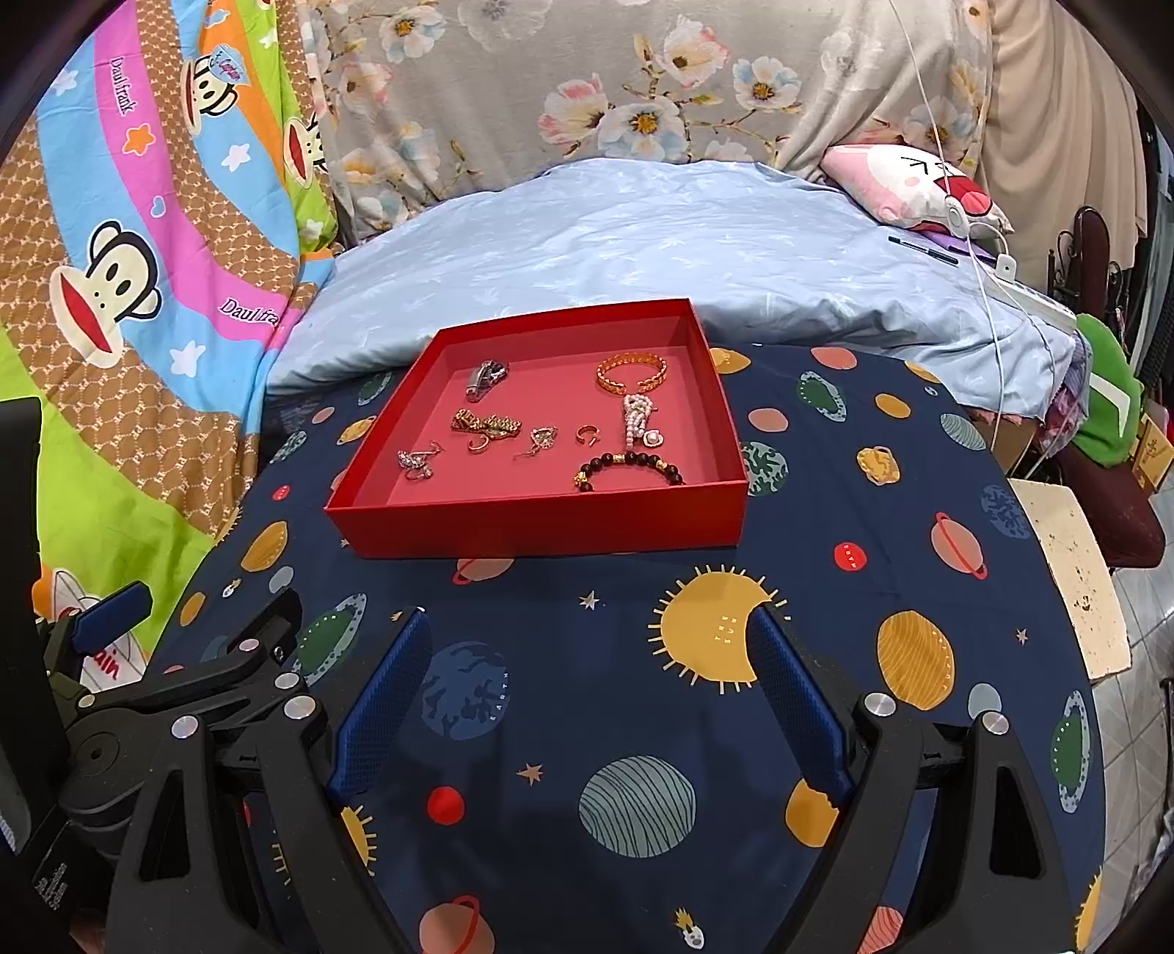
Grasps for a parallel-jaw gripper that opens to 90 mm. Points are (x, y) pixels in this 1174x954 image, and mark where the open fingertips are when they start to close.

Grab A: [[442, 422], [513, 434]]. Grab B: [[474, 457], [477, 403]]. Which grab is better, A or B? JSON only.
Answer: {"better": "B", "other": "slips"}

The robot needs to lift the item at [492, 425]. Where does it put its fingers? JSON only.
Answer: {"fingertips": [[475, 449], [500, 411]]}

